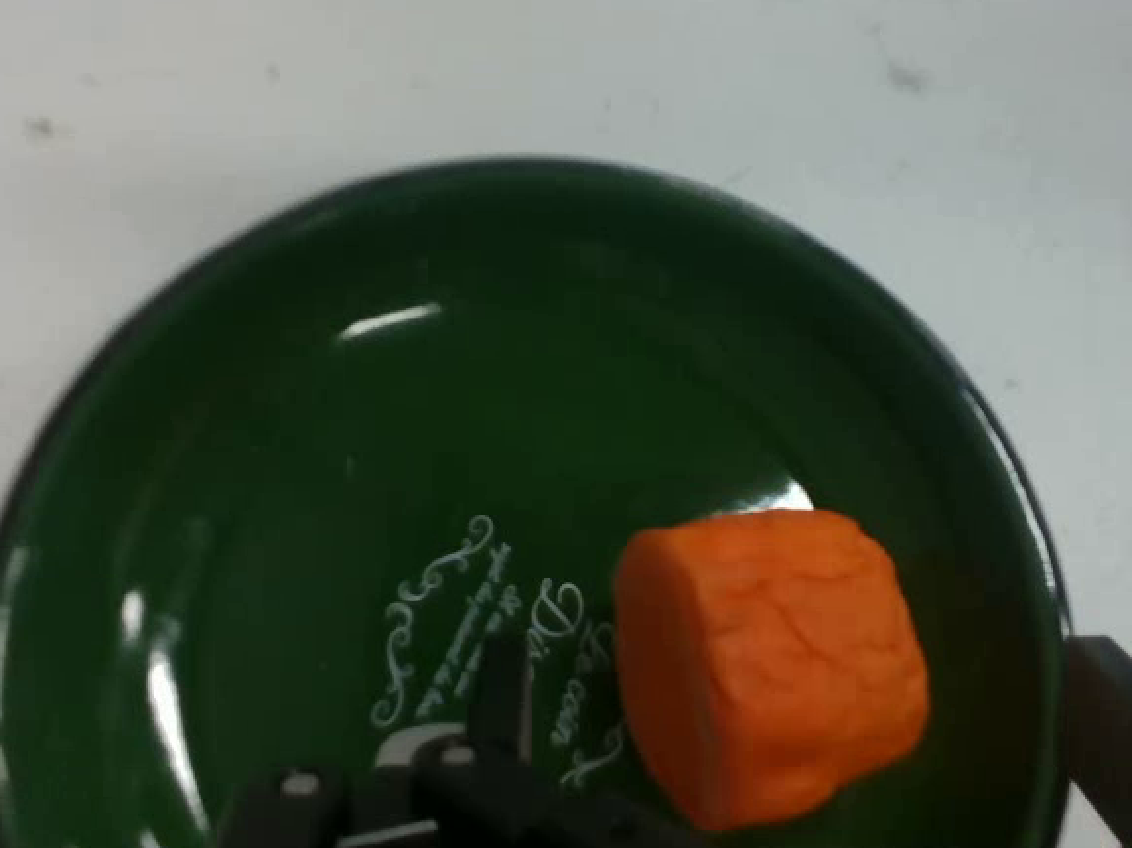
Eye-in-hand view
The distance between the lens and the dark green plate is 28cm.
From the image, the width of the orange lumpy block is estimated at 6cm.
